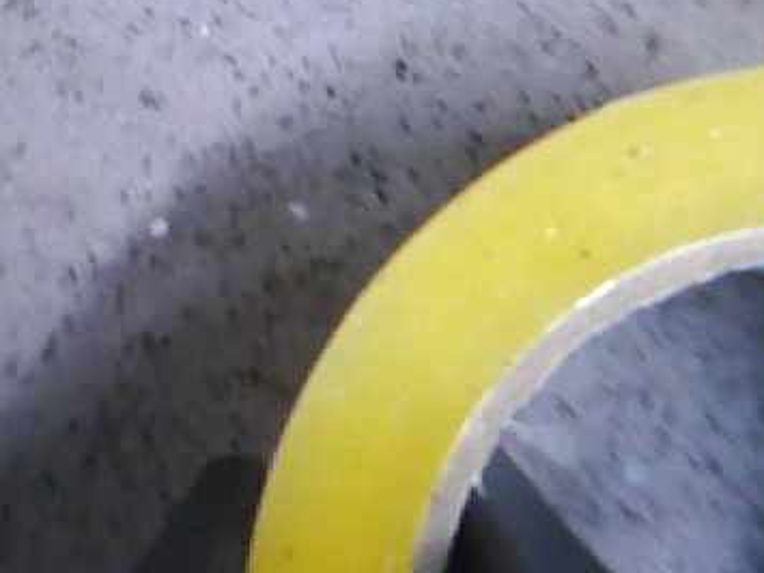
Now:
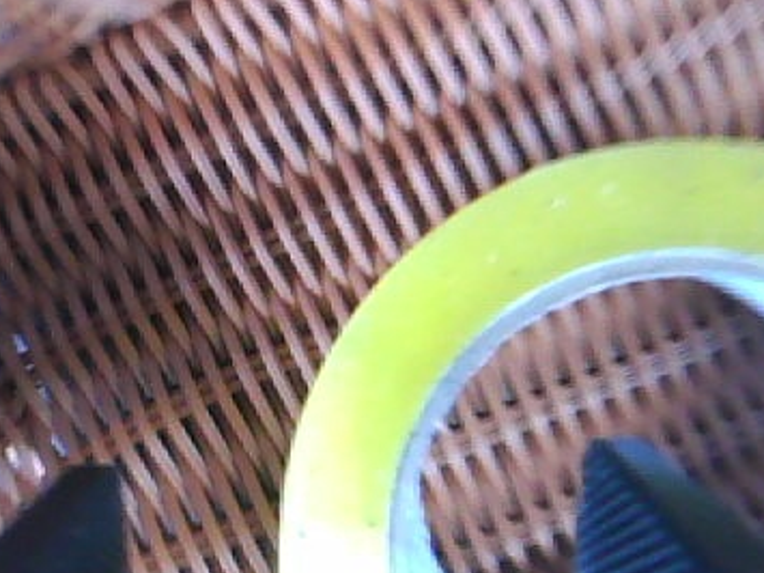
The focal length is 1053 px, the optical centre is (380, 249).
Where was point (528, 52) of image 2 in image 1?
out of view
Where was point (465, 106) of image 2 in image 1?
out of view
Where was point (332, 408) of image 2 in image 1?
moved
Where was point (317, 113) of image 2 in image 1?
out of view
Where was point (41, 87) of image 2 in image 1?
out of view
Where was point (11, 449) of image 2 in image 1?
out of view
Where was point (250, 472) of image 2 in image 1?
out of view
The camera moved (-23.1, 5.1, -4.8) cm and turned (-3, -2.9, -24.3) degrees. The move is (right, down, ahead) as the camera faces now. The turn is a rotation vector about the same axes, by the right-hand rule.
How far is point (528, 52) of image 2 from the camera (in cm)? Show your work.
Same point in image 1: out of view, so can't triangulate
Depth ≈ 20.2 cm
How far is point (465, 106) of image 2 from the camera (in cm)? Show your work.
Same point in image 1: out of view, so can't triangulate
Depth ≈ 20.4 cm
